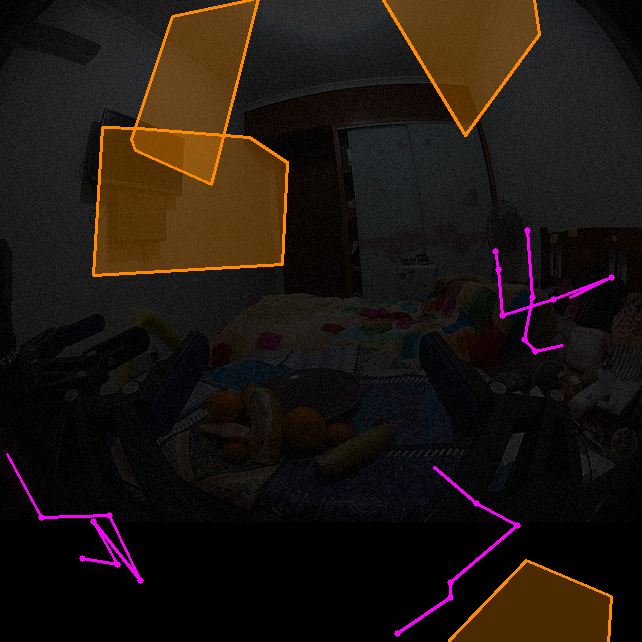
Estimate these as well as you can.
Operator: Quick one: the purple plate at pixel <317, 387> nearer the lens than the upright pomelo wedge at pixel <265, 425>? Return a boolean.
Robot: False
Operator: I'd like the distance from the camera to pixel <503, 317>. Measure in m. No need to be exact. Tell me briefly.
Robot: Around 0.6 m.
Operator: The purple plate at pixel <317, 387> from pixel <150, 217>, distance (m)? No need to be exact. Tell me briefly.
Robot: Somewhere around 1.4 m.
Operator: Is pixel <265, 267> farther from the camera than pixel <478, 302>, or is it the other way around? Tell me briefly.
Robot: Pixel <265, 267>, I'd say.
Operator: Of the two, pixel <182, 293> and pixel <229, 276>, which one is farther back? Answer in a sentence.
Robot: That's pixel <229, 276>.
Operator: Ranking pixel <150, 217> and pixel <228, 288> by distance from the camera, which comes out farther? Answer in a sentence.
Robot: Pixel <228, 288> sits farther back.
